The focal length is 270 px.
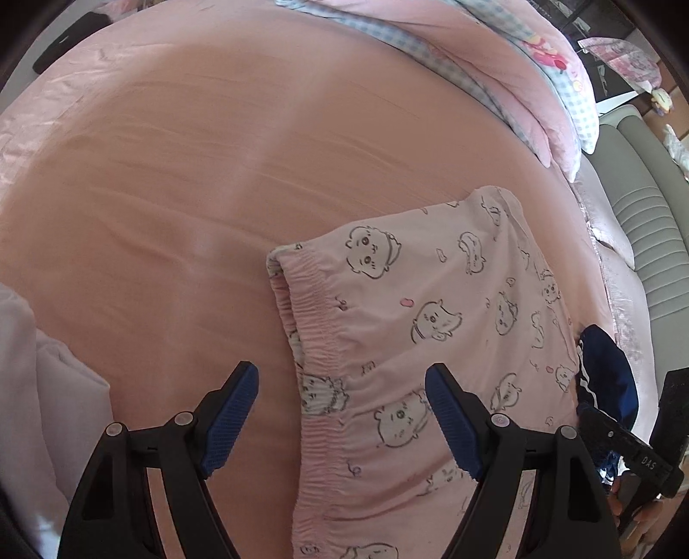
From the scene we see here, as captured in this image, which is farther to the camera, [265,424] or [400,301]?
[400,301]

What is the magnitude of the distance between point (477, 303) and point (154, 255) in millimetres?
210

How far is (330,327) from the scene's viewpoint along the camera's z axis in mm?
130

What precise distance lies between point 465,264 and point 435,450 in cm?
13.2

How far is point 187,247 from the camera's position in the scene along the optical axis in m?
0.125

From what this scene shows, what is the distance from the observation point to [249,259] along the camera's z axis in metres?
0.136

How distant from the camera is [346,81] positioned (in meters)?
0.244

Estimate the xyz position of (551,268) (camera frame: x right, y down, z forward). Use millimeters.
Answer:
(277, -26, 263)

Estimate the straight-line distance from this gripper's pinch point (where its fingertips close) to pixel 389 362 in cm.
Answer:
2.6

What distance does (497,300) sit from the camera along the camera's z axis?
0.182 meters

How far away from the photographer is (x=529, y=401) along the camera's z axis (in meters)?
0.161

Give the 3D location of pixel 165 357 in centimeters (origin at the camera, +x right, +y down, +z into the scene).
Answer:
(-8.6, 3.4, 10.4)

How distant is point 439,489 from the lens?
0.118 metres

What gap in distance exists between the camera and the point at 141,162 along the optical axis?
12.6cm

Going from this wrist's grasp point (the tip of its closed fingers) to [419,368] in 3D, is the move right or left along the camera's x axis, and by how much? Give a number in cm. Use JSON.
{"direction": "right", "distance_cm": 4.3}

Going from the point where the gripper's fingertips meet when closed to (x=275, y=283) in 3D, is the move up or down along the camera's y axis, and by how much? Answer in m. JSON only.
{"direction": "up", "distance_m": 0.038}

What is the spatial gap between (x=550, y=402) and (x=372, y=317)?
206 millimetres

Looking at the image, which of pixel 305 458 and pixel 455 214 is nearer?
pixel 305 458

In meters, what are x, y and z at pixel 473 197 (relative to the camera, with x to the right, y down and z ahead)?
(0.134, -0.092, 0.230)

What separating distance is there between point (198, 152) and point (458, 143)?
296 mm

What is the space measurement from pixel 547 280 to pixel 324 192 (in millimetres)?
277

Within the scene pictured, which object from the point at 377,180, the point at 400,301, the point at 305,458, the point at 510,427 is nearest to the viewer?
the point at 510,427

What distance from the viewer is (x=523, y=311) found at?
194 millimetres

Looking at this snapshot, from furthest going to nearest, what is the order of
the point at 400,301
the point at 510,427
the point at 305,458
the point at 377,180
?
the point at 377,180
the point at 400,301
the point at 305,458
the point at 510,427

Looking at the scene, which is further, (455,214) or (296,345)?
(455,214)

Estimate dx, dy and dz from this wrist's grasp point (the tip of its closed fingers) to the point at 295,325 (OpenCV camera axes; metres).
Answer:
(-0.023, -0.016, 0.002)

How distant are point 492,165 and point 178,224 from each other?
0.374 meters
